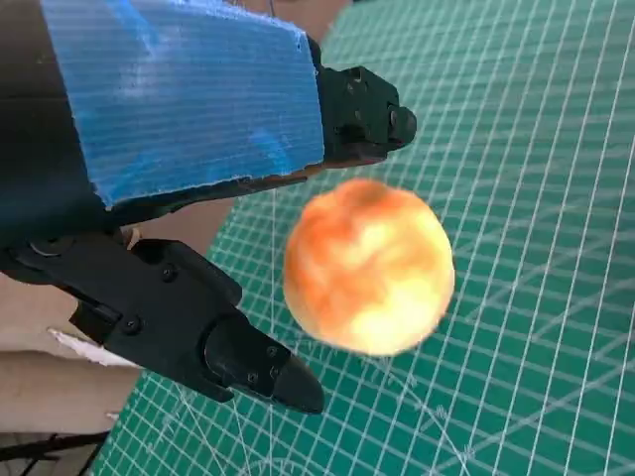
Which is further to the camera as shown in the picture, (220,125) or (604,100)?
(604,100)

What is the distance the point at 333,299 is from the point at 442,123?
13.0cm

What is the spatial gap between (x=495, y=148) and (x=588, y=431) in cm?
12.7

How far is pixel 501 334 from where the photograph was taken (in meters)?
0.152

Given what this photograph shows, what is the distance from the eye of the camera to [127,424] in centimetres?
22.2

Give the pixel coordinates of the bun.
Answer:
[369, 266]

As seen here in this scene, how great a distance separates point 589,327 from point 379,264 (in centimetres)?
7.9

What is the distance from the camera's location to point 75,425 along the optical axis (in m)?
0.620

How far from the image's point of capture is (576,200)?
0.162 metres

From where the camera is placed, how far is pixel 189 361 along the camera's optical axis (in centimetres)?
8.7

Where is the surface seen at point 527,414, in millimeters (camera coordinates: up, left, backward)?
(-61, -75, -136)

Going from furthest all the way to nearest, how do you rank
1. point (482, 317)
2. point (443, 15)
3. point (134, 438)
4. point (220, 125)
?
point (443, 15) → point (134, 438) → point (482, 317) → point (220, 125)

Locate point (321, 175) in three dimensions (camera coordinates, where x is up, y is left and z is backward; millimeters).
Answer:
(41, -4, -242)

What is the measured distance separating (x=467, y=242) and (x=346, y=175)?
8.5cm

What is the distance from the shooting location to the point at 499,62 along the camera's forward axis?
0.714 ft

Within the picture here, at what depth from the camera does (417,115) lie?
228 mm

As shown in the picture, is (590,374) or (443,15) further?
(443,15)

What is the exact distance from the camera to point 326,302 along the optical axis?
14.7 centimetres
